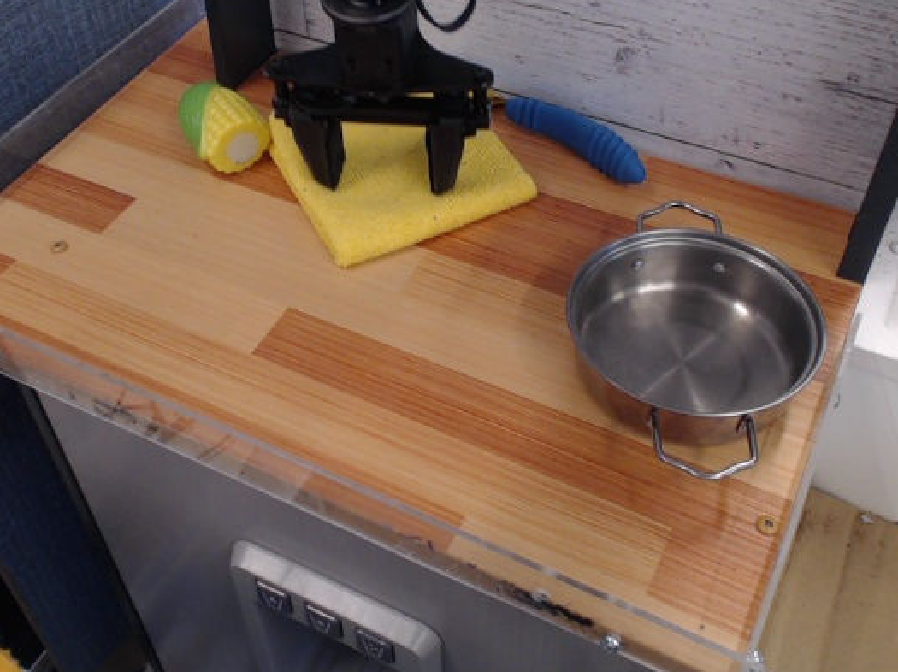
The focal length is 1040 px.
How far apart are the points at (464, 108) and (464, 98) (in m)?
0.005
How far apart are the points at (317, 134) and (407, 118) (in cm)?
4.2
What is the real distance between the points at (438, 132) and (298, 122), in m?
0.065
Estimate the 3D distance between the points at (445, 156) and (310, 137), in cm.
6.3
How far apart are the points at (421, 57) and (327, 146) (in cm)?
6.3
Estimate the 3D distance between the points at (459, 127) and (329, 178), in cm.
7.7
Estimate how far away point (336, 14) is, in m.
0.418
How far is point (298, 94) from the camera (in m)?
0.474
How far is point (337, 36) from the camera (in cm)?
43.6
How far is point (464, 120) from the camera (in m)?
0.464
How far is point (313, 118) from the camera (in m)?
0.472
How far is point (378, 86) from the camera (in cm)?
45.5
